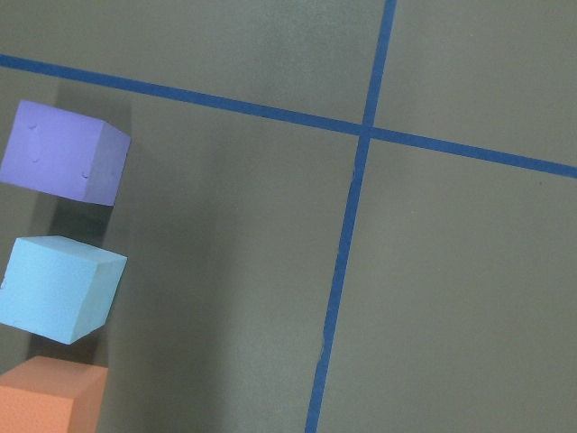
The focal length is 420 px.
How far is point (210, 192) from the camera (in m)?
0.36
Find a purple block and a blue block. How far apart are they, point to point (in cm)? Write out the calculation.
Purple block: at (65, 153), depth ≈ 29.5 cm
Blue block: at (60, 280), depth ≈ 29.0 cm
Offset across the image ≈ 8.9 cm
Depth offset = 29.5 - 29.0 = 0.5 cm
Distance = √(offset across the image² + depth offset²) = √(8.9² + 0.5²) = 8.9 cm
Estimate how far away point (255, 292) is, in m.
0.36
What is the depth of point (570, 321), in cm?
37.2
